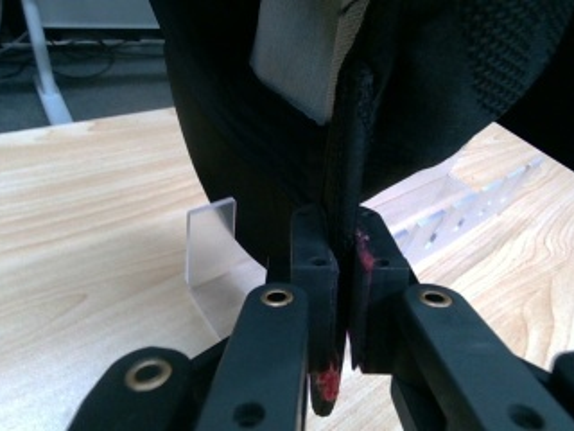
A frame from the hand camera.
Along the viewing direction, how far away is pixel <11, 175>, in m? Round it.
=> I'd say 0.28 m.
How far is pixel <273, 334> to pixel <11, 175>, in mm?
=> Looks like 301 mm.
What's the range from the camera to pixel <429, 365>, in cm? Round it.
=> It's 6 cm away.
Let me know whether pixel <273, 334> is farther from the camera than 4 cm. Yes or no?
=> yes
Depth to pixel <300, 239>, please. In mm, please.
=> Approximately 90 mm.
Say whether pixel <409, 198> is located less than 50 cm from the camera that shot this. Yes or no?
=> yes
